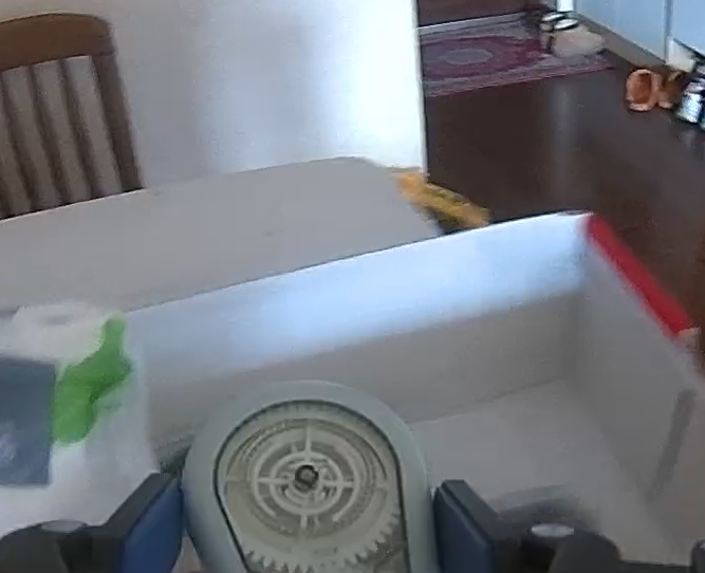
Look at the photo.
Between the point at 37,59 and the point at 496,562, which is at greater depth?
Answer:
the point at 37,59
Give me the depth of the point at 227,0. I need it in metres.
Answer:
about 1.24 meters
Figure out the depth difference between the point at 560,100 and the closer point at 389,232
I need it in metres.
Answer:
about 1.95 meters
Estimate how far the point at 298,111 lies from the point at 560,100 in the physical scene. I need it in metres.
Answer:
about 1.41 meters
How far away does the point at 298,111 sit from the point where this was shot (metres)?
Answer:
about 1.39 meters
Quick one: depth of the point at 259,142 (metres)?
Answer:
about 1.41 meters
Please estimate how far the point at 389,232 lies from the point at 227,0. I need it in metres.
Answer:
about 0.84 meters
